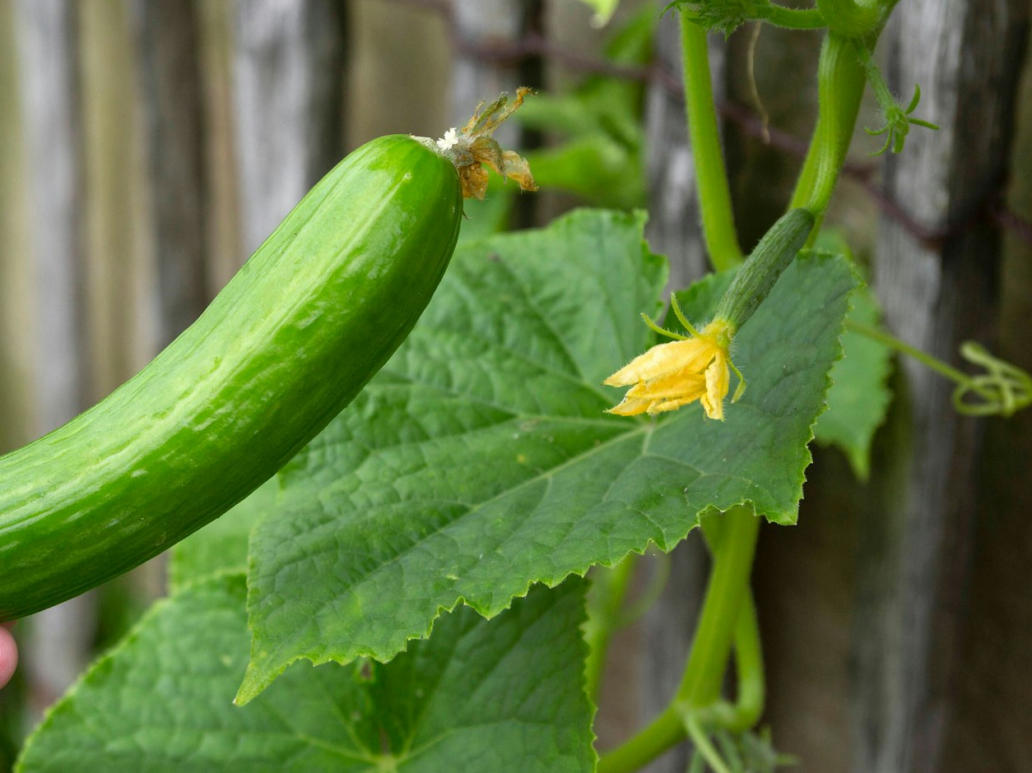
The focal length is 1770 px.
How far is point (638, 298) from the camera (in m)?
0.50
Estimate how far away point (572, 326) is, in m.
0.51
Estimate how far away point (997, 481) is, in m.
0.60
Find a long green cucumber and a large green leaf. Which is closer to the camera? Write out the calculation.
Long green cucumber: pixel (186, 410), depth ≈ 41.1 cm
Large green leaf: pixel (527, 446), depth ≈ 46.8 cm
Depths: 41.1 < 46.8
Closer: long green cucumber
